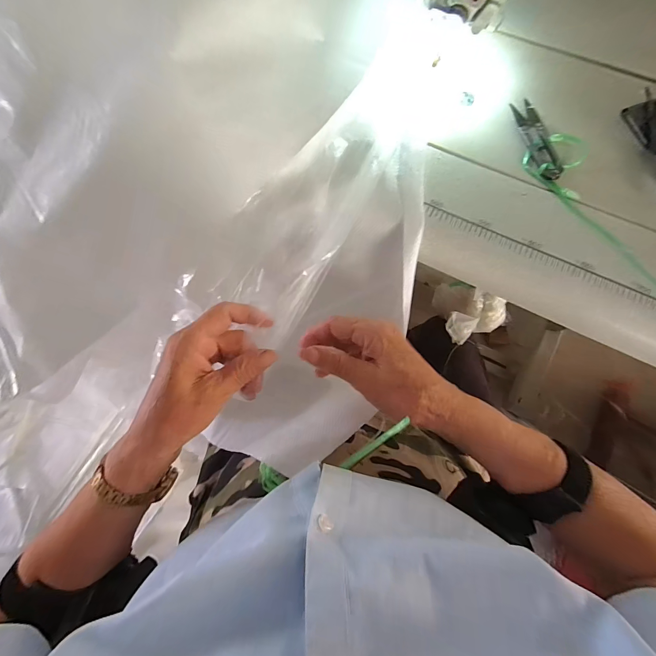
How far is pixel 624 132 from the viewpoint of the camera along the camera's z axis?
331 millimetres

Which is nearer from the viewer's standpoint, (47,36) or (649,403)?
(47,36)

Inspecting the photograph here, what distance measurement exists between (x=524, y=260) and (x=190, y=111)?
0.330m

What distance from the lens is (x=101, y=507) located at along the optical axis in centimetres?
23.1

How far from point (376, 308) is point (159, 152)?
0.825 ft

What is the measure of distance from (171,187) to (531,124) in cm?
36.6

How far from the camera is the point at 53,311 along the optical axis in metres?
0.319

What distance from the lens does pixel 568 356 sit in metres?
0.878

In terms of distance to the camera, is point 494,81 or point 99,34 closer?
point 99,34

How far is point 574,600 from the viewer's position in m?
0.174

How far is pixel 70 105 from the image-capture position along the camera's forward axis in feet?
0.957

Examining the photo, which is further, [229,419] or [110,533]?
[229,419]

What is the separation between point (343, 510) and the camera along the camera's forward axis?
21.0cm

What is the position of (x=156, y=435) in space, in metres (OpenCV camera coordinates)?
(-0.116, 0.073, 0.223)

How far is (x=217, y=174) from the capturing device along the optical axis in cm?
30.2

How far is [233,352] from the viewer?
0.261m

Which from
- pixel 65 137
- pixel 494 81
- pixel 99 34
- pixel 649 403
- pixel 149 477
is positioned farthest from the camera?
pixel 649 403

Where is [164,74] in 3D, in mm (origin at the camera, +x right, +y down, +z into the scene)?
(-136, -210, 272)

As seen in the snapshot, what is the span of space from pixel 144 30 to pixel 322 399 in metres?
0.367

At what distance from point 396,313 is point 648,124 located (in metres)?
0.310

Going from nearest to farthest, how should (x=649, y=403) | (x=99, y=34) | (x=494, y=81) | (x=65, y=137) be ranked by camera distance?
(x=99, y=34) → (x=65, y=137) → (x=494, y=81) → (x=649, y=403)

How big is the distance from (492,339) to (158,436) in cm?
89.3

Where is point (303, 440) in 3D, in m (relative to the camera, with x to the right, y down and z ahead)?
(-0.023, 0.107, 0.313)
